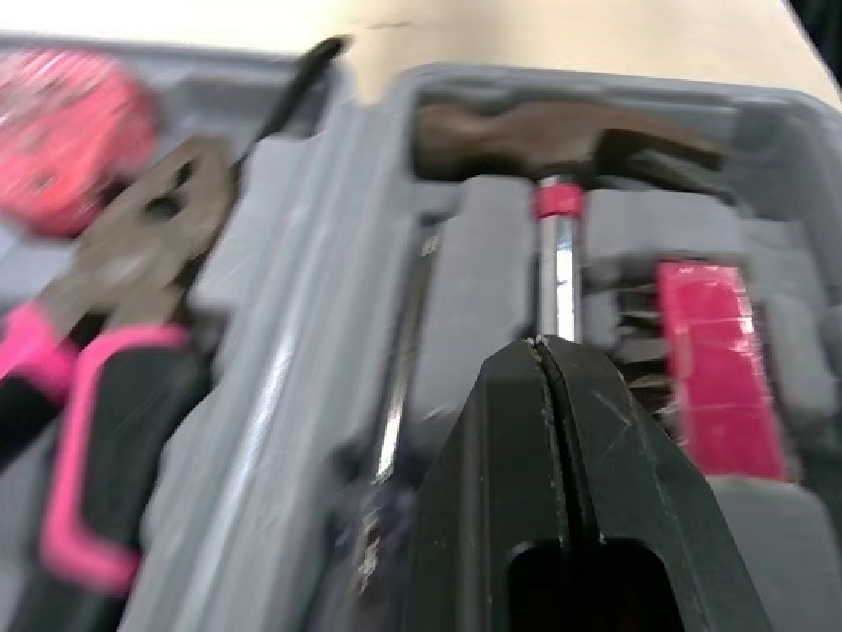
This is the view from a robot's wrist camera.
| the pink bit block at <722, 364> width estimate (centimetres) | 1.8 |
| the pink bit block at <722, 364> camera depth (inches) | 4.3 |
